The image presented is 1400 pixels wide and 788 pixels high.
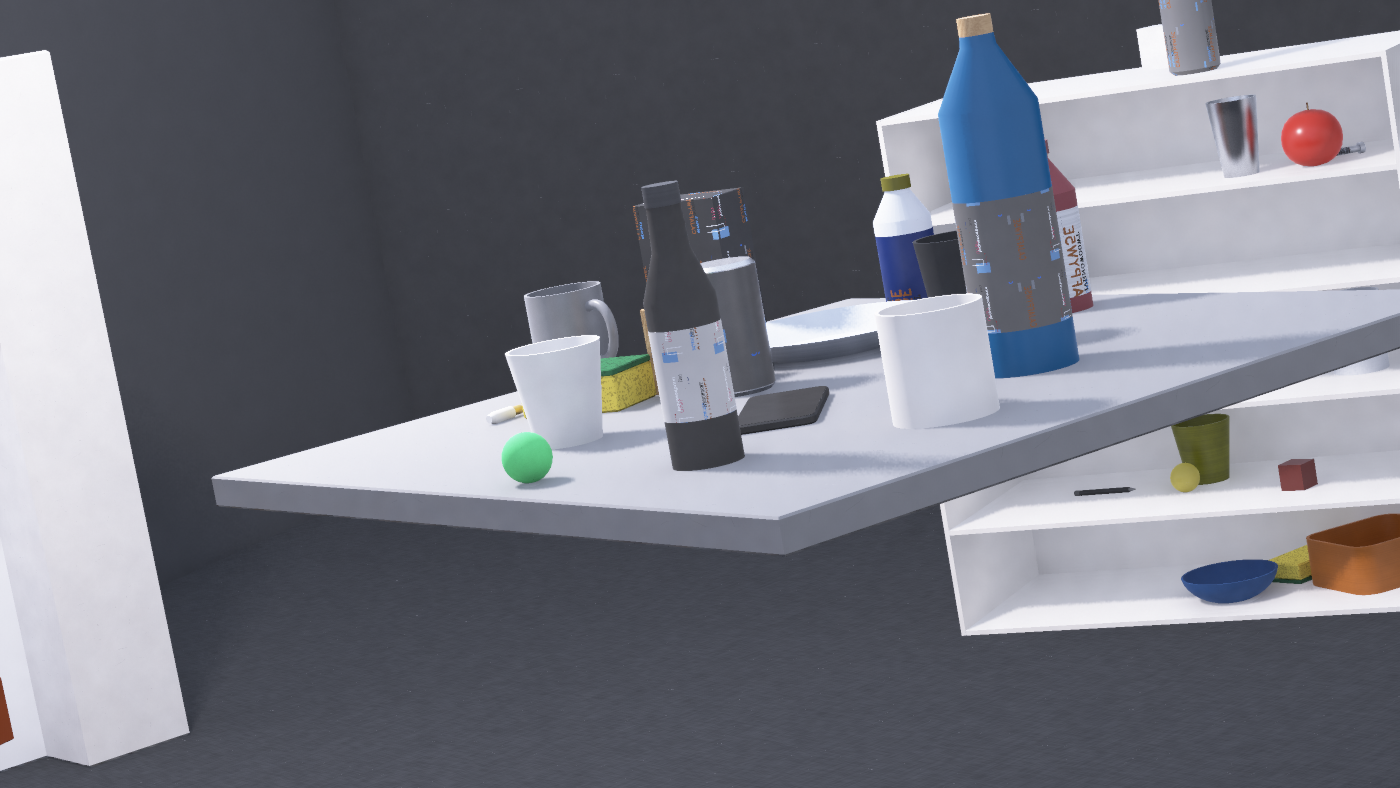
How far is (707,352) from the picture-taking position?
2.500m

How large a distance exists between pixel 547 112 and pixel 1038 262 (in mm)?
4022

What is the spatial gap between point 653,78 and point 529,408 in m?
3.811

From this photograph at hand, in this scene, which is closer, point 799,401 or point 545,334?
point 799,401

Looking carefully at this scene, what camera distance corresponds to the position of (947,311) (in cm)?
250.2

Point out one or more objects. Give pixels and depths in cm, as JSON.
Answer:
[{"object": "bottle", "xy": [1005, 207], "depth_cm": 266.6}]

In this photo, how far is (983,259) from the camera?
268.2 cm

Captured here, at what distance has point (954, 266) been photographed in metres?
2.847

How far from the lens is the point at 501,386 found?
6.818 meters

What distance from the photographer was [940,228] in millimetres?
4593

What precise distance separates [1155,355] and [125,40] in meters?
3.835

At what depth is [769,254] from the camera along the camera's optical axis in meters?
6.463

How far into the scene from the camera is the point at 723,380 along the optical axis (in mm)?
2511

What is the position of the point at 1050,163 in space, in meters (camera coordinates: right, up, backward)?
(0.340, 0.223, -3.012)

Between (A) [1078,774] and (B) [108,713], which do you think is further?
(B) [108,713]

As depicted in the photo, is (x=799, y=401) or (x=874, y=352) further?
(x=874, y=352)

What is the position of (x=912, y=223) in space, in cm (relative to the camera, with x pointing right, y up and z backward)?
(21.7, 17.4, -317.0)

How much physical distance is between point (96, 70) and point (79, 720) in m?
1.784
